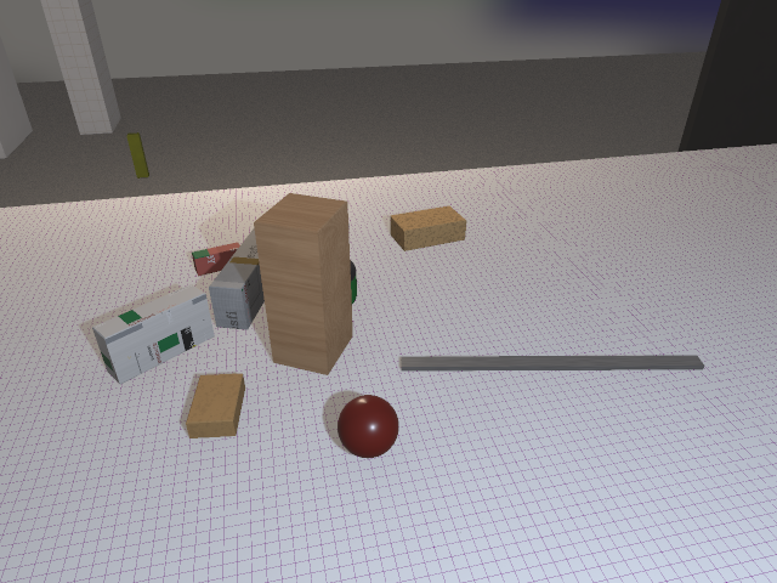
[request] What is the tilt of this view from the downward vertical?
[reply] 57°
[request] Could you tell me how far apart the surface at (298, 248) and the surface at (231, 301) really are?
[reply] 0.129 meters
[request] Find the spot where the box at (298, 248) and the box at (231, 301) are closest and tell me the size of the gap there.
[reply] 0.044 meters
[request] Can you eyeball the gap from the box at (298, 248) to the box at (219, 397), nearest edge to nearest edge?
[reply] 0.035 meters
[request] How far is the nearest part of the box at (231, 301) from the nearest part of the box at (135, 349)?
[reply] 0.009 meters
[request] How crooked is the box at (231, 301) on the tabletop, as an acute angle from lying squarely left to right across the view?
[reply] 82°
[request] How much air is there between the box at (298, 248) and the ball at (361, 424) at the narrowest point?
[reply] 0.063 meters
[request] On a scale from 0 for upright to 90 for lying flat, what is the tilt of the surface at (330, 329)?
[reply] 0°
